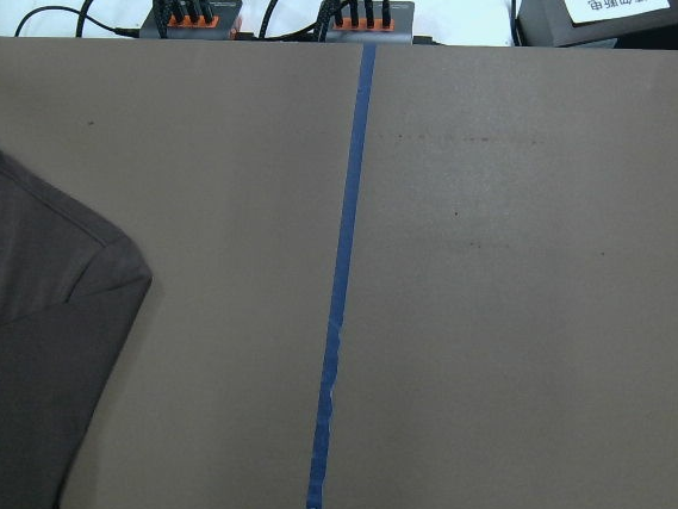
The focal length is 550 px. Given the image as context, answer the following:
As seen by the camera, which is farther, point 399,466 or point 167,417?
point 167,417

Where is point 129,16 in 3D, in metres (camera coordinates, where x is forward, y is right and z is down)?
(0.594, -0.226, -0.257)

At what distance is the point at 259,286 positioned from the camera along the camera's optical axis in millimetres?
391

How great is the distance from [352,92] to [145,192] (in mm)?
176

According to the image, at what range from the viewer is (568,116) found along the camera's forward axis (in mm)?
400

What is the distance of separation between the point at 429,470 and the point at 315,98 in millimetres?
279

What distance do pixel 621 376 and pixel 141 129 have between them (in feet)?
1.276

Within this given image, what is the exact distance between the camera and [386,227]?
15.44 inches

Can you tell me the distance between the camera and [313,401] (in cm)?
36.5

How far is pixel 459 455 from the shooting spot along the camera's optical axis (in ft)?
1.135

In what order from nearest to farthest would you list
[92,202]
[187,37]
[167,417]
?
[167,417]
[92,202]
[187,37]

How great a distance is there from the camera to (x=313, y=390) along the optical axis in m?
0.367

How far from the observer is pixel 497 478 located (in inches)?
13.40

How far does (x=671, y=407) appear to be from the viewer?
0.340 metres

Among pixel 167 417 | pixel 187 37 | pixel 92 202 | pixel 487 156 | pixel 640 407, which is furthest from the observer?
pixel 187 37

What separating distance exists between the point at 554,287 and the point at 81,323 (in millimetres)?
331

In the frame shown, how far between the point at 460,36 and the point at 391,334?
330 millimetres

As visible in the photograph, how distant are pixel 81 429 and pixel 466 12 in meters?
0.502

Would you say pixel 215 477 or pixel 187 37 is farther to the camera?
pixel 187 37

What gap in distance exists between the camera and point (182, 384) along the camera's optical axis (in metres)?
0.378

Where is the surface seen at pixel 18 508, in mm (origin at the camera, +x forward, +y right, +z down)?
(365, -214, 169)

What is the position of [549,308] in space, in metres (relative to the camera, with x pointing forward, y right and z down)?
(0.365, 0.139, 0.035)

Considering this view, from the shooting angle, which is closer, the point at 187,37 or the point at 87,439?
the point at 87,439
